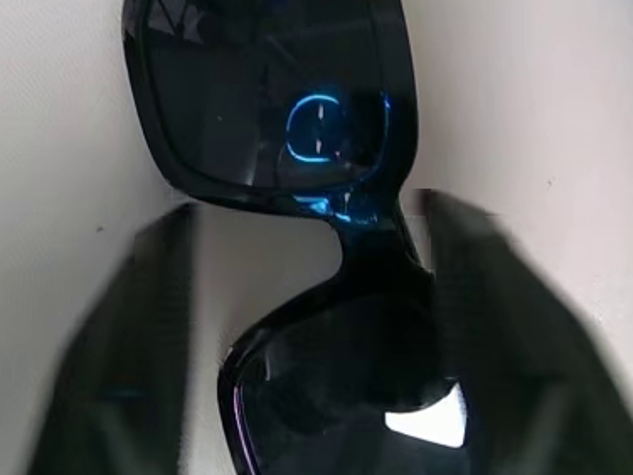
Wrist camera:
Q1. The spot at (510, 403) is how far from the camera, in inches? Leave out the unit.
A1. 3.5

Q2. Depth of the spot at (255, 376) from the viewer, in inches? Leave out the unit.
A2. 5.2

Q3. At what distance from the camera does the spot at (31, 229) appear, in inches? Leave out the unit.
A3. 5.3

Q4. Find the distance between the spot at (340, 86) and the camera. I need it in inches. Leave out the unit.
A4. 4.9

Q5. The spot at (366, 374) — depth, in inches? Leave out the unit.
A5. 5.2

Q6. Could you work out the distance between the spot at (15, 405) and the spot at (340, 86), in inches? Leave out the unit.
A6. 3.7

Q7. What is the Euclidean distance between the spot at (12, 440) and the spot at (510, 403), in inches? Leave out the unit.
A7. 4.0

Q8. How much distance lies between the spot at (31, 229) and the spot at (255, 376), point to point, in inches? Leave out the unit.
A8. 2.2

